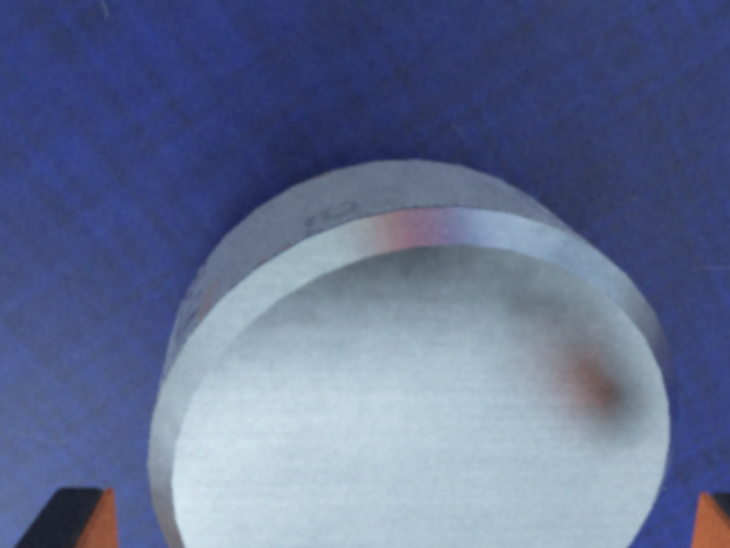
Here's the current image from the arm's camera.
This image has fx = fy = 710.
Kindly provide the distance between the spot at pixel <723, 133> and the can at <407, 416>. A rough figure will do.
8 centimeters.
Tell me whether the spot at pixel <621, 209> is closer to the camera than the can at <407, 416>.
No.
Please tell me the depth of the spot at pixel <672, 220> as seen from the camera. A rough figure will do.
14 centimeters.
